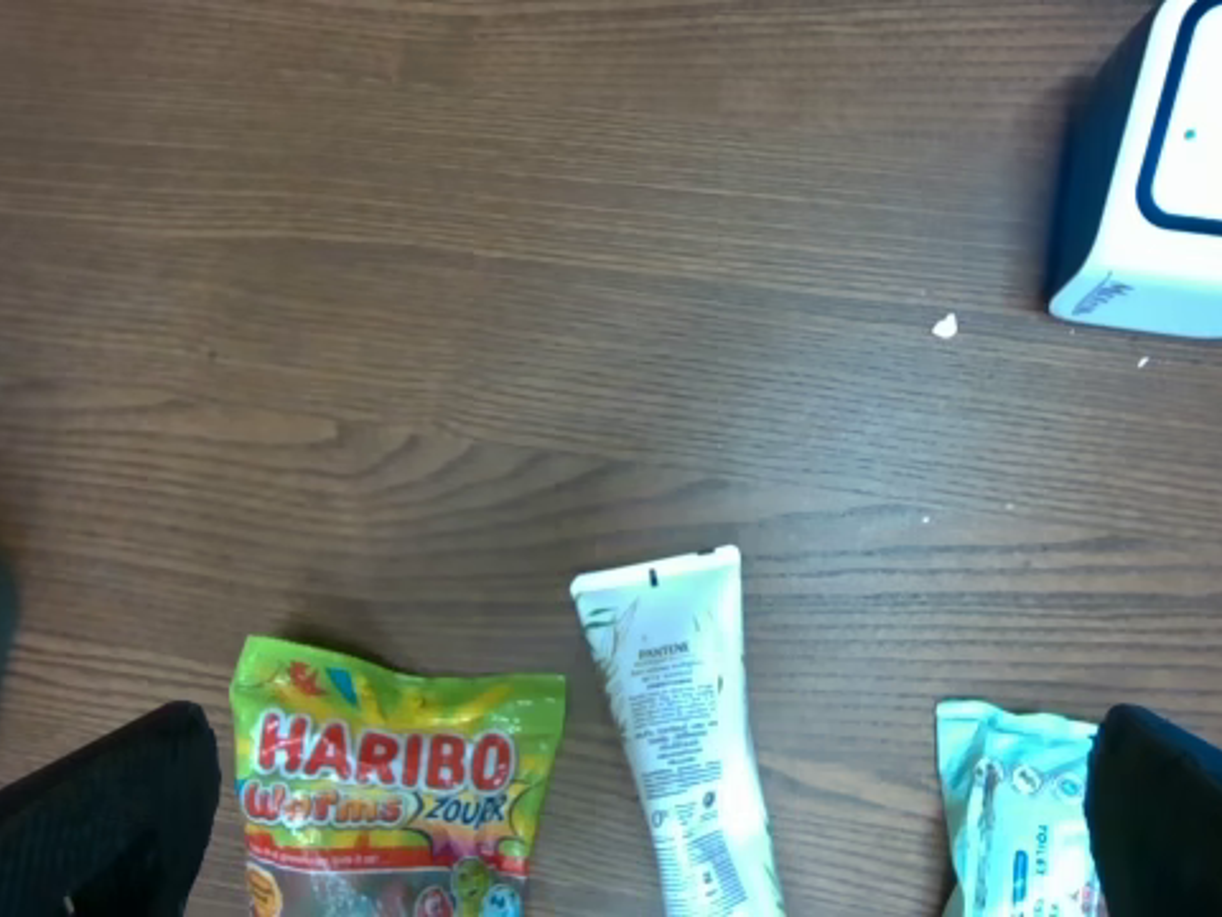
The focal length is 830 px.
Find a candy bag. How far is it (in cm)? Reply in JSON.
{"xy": [390, 762], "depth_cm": 34.8}
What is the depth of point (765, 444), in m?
0.384
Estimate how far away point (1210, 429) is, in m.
0.372
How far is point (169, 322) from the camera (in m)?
0.407
